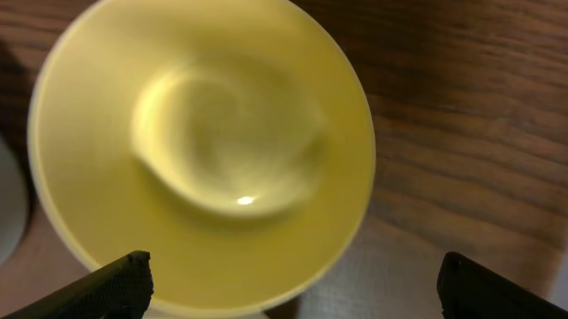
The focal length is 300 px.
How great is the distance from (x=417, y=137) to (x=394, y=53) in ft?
0.14

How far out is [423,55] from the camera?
14.1 cm

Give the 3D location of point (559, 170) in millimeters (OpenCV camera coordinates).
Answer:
(139, 6, 147)

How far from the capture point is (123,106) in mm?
130

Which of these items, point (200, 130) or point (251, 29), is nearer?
point (251, 29)

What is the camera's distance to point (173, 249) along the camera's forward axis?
5.20 inches

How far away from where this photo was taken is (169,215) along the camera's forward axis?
14.4 centimetres

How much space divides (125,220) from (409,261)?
0.14 metres

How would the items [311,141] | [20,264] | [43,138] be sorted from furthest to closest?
1. [20,264]
2. [311,141]
3. [43,138]

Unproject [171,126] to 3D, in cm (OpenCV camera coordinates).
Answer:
(-5.6, -1.6, 15.0)

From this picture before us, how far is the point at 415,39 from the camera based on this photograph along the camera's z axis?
5.52 inches

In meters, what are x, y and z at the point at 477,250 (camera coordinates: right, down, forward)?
(0.103, 0.048, 0.155)

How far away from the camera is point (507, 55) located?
0.457ft

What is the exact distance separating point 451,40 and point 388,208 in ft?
0.28

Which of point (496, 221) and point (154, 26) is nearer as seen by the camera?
point (154, 26)

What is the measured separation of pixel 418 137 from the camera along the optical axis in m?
0.15

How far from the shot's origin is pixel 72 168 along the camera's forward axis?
11.5 centimetres

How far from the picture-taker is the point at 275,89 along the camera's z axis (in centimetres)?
14.4

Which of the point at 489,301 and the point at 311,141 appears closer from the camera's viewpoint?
the point at 489,301

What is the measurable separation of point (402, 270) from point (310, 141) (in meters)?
0.09

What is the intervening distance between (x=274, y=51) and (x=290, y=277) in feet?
0.31

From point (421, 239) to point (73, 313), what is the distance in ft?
0.49

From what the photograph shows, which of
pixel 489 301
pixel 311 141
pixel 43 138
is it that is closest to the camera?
pixel 489 301
